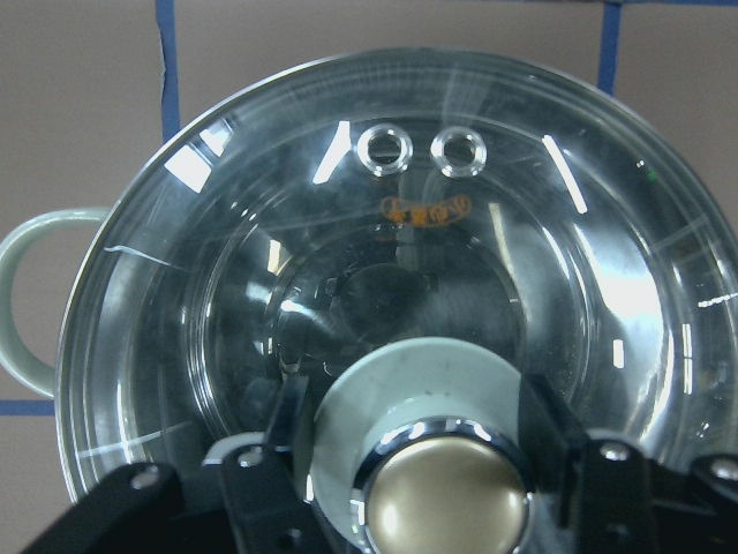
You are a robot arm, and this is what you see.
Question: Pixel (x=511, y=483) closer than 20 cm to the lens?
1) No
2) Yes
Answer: 2) Yes

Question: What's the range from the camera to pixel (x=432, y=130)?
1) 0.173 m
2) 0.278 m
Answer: 1) 0.173 m

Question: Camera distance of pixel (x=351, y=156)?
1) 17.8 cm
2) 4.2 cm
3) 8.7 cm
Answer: 1) 17.8 cm

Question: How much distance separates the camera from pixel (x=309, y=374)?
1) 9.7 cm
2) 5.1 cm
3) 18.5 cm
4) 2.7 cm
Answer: 3) 18.5 cm

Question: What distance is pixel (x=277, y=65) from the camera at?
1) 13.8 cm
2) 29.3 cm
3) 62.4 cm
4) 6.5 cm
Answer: 2) 29.3 cm

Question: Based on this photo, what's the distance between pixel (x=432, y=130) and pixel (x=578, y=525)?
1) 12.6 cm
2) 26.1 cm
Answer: 1) 12.6 cm

